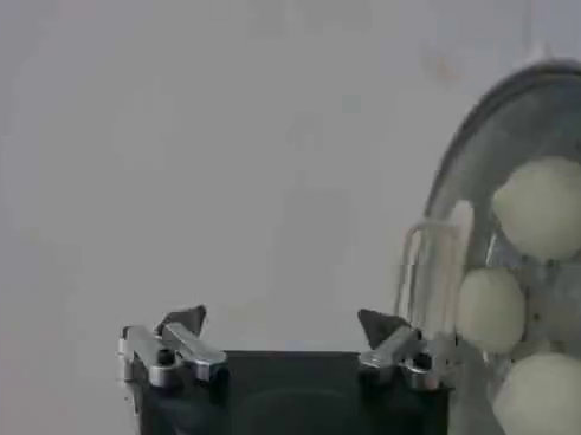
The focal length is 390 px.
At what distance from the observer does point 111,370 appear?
582mm

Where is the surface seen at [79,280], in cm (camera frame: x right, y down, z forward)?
(-33.4, 10.0, 59.5)

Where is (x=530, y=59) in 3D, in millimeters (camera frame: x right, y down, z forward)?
(385, -255, 653)

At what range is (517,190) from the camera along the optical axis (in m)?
0.304

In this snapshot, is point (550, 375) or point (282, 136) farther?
point (282, 136)

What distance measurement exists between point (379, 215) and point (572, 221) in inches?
13.51

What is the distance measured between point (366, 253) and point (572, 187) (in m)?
0.350

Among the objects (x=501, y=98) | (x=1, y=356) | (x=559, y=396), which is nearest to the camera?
(x=559, y=396)

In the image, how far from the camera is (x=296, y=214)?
627mm

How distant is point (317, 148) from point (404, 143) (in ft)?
0.452

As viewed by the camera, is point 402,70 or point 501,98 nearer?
point 501,98

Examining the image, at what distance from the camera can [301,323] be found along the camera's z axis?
605 millimetres

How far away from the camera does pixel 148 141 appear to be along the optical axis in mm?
621

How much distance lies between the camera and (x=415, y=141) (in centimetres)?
63.8

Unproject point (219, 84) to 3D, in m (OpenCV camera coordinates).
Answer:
(-0.118, -0.220, 0.639)

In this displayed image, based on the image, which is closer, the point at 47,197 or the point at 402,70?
the point at 47,197

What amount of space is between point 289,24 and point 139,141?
31.9 cm

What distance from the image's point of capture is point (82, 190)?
1.985ft

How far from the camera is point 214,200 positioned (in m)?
0.627

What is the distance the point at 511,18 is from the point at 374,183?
0.360m

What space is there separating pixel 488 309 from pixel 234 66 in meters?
0.515

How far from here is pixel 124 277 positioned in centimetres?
60.1

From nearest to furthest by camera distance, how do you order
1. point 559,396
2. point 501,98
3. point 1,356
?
point 559,396
point 501,98
point 1,356
